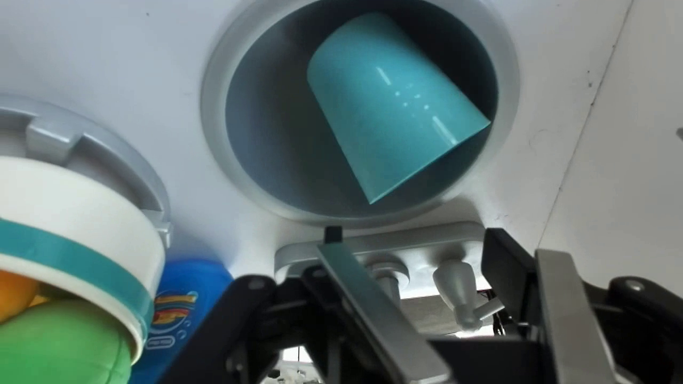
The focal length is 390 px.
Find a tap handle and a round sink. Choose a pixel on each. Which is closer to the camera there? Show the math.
Tap handle: at (453, 282), depth ≈ 26.8 cm
Round sink: at (214, 106), depth ≈ 19.4 cm
Compare the depths: 19.4 < 26.8
Answer: round sink
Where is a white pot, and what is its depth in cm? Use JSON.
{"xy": [69, 213], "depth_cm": 16.9}
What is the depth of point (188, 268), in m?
0.27
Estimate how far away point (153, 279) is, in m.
0.20
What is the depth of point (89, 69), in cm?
17.8
